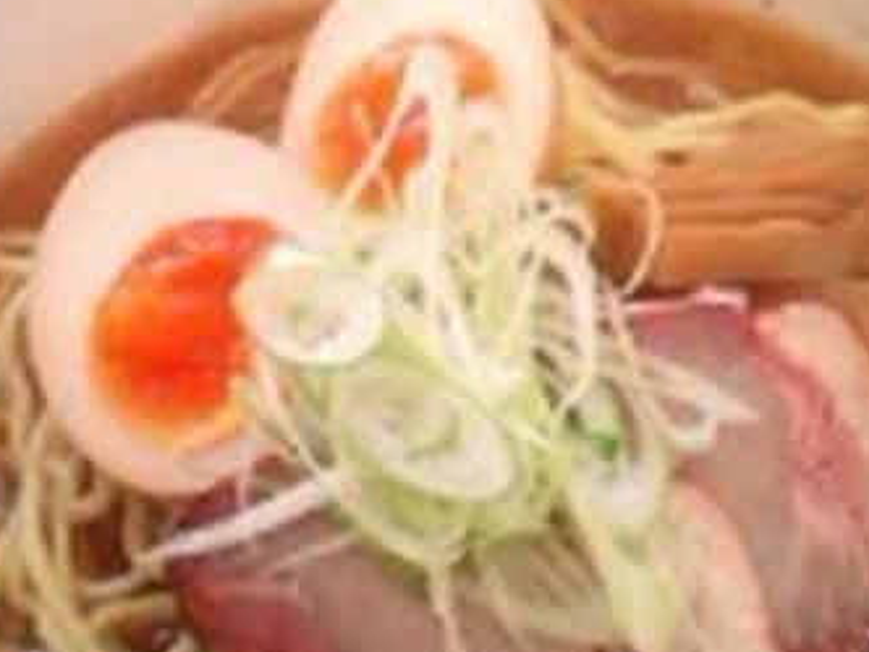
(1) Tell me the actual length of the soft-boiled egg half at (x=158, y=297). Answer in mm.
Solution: around 50 mm
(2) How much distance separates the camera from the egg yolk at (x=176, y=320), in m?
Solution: About 0.424 m from the camera.
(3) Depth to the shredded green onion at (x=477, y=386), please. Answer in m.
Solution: 0.398 m, roughly.
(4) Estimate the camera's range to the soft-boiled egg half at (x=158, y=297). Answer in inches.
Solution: I'd estimate 16.7 in.
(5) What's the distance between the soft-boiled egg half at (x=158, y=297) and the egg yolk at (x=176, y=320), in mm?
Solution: ~4 mm
